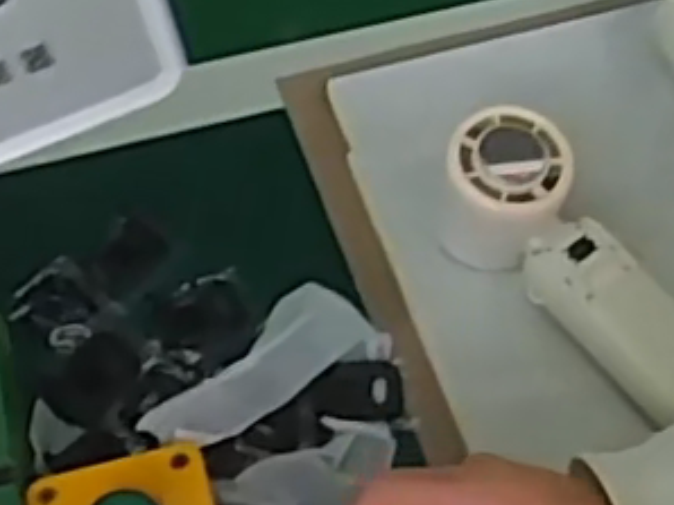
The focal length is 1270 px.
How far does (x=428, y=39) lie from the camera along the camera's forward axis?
67.5cm

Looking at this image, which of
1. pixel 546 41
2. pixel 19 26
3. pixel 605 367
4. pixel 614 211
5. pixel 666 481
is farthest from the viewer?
pixel 546 41

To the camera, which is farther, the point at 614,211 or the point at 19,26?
the point at 614,211

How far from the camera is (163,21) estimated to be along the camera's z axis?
261 mm

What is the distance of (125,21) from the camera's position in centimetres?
25.7

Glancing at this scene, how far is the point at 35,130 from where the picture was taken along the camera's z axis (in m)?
0.268

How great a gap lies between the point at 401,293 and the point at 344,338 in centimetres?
5.1

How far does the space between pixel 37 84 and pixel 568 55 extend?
42.3cm

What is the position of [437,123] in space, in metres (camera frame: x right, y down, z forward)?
(0.048, -0.061, 0.616)

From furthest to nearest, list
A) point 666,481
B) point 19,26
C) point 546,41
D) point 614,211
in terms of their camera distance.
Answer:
point 546,41, point 614,211, point 666,481, point 19,26

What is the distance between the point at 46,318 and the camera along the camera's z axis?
0.569 metres

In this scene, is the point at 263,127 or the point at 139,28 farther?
the point at 263,127

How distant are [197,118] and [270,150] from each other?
0.039 metres

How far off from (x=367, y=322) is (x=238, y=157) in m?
0.132

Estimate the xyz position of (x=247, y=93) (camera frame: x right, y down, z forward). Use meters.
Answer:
(-0.045, -0.080, 0.653)

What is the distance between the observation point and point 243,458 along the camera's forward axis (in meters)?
0.516

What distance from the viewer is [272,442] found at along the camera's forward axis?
0.529 m

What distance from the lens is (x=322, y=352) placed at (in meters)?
0.528

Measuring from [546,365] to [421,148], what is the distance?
131 millimetres

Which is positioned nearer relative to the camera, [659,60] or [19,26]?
[19,26]

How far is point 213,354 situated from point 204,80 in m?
0.161

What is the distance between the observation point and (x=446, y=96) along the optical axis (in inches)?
24.65

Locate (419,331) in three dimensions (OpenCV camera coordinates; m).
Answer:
(0.037, 0.035, 0.562)
